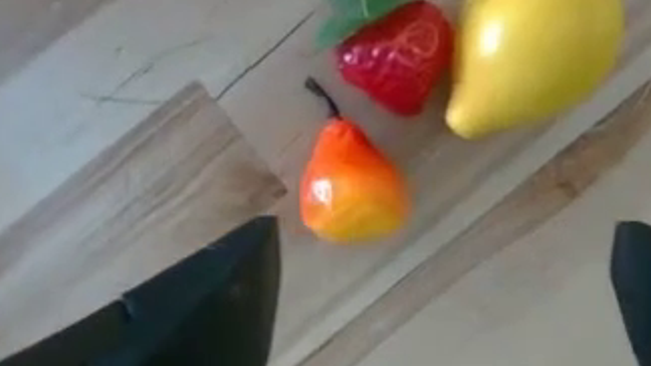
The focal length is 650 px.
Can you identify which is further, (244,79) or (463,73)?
(244,79)

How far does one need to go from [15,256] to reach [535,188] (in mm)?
159

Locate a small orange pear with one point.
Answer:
(348, 184)

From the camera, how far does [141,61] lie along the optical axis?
7.58 inches

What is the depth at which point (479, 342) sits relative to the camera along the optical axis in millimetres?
212

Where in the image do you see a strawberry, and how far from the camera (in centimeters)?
(394, 47), 16.7 centimeters

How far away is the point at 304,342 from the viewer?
209 mm

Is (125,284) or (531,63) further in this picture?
(125,284)

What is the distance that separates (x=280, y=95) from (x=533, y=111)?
0.243ft

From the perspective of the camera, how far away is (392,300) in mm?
208

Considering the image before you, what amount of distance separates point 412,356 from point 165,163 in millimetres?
98

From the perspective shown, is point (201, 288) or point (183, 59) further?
point (183, 59)

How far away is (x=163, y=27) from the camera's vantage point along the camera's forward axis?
0.19 metres

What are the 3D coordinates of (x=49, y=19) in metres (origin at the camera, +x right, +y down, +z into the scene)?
(-0.078, -0.047, 0.189)

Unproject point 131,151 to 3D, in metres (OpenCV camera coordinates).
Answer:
(-0.056, -0.009, 0.197)

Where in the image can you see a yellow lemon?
(537, 31)

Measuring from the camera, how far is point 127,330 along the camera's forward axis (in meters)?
0.07

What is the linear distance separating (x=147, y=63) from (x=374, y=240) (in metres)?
0.09

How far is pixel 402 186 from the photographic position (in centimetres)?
18.5

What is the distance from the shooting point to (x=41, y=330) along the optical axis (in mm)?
204
